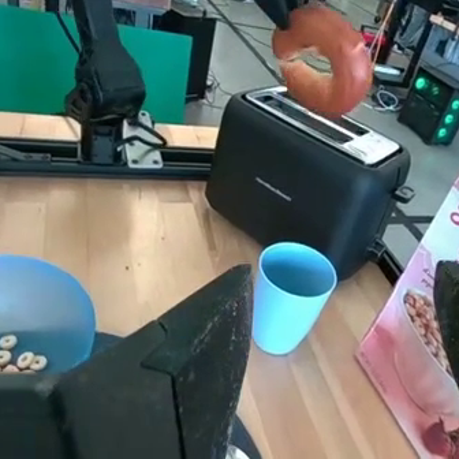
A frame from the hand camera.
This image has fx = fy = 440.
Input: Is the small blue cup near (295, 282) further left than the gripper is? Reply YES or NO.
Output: YES.
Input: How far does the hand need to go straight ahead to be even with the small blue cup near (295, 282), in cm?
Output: 32.3 centimeters forward.
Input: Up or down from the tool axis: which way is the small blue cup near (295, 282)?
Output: Down.
